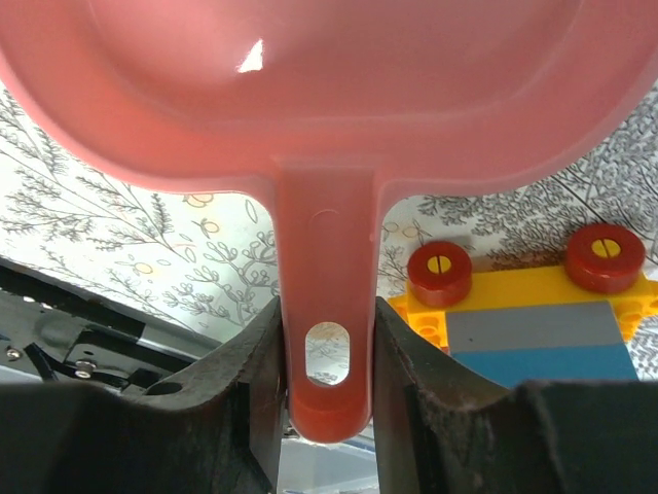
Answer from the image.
[INFO] pixel column 270, row 94 distance to camera: 12.5 cm
[INFO] pixel column 24, row 230 or pixel column 179, row 155 in front: pixel column 179, row 155
[INFO] pixel column 46, row 100 vs pixel column 527, row 249 closest: pixel column 46, row 100
[INFO] depth reading for pixel column 528, row 304: 18.2 cm
[INFO] sensor-to-pixel column 12, row 281 distance: 25.4 cm
[INFO] distance between pixel column 12, row 281 and pixel column 179, row 155: 20.6 cm
